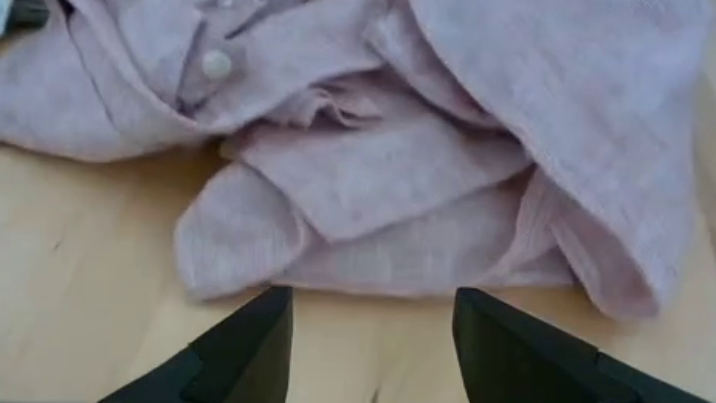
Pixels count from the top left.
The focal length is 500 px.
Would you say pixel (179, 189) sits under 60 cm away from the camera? Yes.
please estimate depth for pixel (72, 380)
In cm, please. 18.9 cm.
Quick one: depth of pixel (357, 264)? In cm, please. 21.4 cm.
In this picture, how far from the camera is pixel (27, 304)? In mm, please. 212 mm.
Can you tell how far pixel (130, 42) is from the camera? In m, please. 0.223 m.
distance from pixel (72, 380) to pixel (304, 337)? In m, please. 0.096 m.
